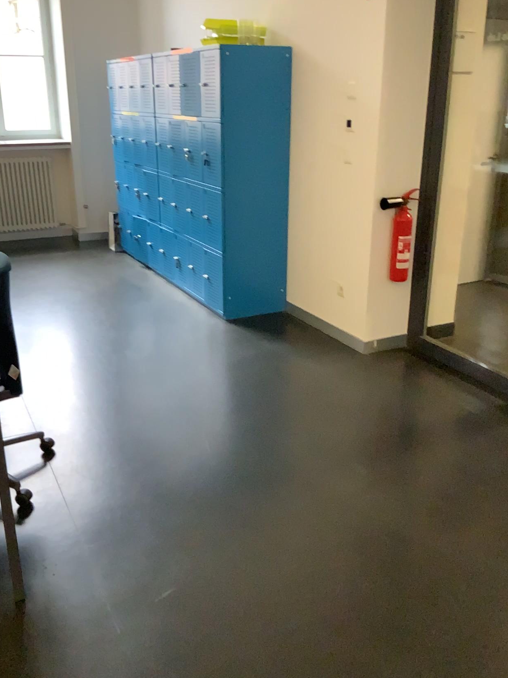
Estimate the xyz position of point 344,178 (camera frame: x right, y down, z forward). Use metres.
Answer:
(0.52, -0.93, 3.78)

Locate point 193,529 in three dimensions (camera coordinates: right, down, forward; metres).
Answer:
(-0.21, 0.67, 2.34)

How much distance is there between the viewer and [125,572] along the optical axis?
213cm

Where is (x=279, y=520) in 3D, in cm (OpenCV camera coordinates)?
(9, 65, 239)

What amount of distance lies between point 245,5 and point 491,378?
2.99 meters

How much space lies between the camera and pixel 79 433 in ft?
9.73

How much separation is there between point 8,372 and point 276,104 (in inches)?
109

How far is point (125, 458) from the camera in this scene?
278cm

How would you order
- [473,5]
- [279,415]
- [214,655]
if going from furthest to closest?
1. [473,5]
2. [279,415]
3. [214,655]

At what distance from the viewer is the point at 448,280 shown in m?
4.16

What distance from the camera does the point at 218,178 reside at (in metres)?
4.17

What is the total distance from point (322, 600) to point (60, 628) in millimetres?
773

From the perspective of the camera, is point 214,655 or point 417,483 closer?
point 214,655

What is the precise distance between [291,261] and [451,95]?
146 cm

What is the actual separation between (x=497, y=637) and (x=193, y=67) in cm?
373

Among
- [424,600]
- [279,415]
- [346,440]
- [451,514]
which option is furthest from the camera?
[279,415]

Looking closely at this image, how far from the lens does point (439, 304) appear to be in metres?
4.18

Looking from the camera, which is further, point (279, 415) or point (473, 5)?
point (473, 5)

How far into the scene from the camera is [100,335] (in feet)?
13.6

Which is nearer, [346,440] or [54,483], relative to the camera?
[54,483]

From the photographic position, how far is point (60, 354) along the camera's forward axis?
3853 mm

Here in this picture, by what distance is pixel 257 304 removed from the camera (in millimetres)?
4597

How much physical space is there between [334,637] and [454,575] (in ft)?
1.59
